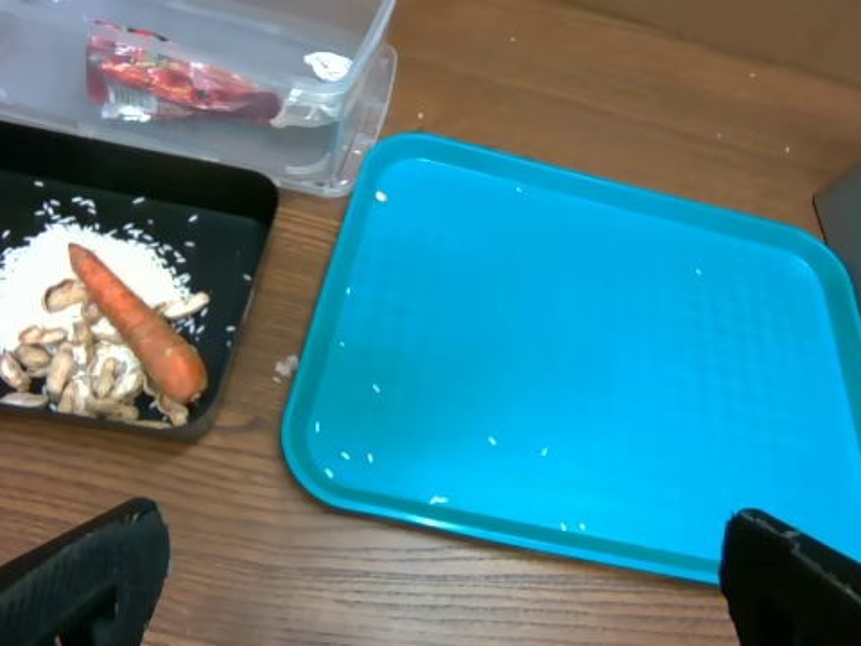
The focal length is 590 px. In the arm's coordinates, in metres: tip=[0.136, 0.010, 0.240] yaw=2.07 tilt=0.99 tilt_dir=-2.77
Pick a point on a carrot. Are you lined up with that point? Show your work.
Carrot: pixel (167, 356)
Spot straight below the gripper: (350, 619)
Offset right in the image ≈ -0.115 m
Offset up in the image ≈ 0.129 m
Image right, in the arm's axes = (cos(yaw), sin(yaw)) = (cos(2.07), sin(2.07)) = (-0.479, 0.878)
Image up, in the arm's axes = (-sin(yaw), cos(yaw)) = (-0.878, -0.479)
Move = offset right * image right + offset up * image up = -0.115 * (-0.479, 0.878) + 0.129 * (-0.878, -0.479) = (-0.058, -0.163) m
New position = tip + move = (0.136, 0.010) + (-0.058, -0.163) = (0.078, -0.153) m
Distance to move = sqrt((-0.058)^2 + (-0.163)^2) = 0.173 m
Lined up (within 0.02 m)? 0.173 >= 0.02, so no
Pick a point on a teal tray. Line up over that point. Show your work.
Teal tray: pixel (585, 377)
Spot straight below the gripper: (350, 619)
Offset right in the image ≈ 0.148 m
Offset up in the image ≈ 0.153 m
Image right, in the arm's axes = (cos(yaw), sin(yaw)) = (cos(2.07), sin(2.07)) = (-0.479, 0.878)
Image up, in the arm's axes = (-sin(yaw), cos(yaw)) = (-0.878, -0.479)
Move = offset right * image right + offset up * image up = 0.148 * (-0.479, 0.878) + 0.153 * (-0.878, -0.479) = (-0.205, 0.057) m
New position = tip + move = (0.136, 0.010) + (-0.205, 0.057) = (-0.069, 0.067) m
Distance to move = sqrt((-0.205)^2 + 0.057^2) = 0.213 m
Lined up before moving (within 0.02 m)? 0.213 >= 0.02, so no
